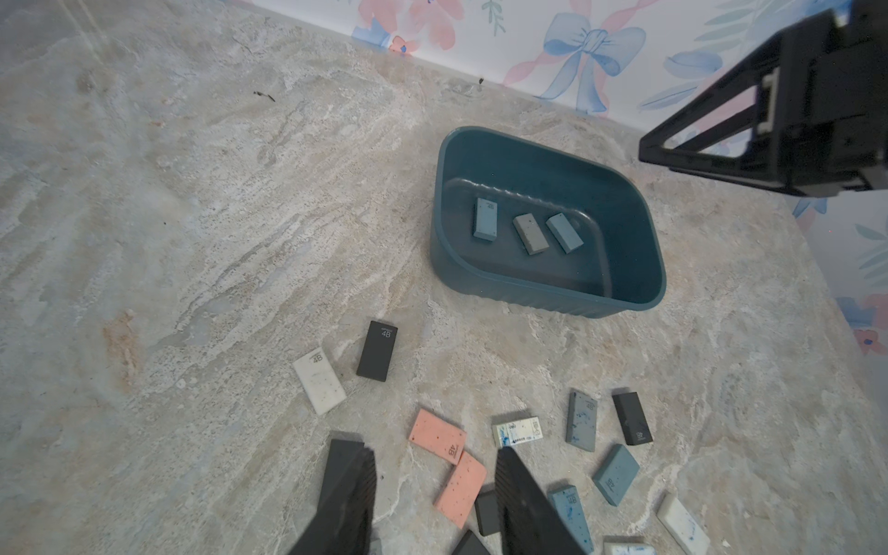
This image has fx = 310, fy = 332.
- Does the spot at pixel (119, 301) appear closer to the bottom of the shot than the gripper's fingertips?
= no
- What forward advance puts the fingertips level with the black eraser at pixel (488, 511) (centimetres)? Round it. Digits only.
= 8
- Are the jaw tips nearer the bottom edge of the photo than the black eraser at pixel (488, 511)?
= no
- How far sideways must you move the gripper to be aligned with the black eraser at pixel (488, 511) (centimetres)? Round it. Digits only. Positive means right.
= +4
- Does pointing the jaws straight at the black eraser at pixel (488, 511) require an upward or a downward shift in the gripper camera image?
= down
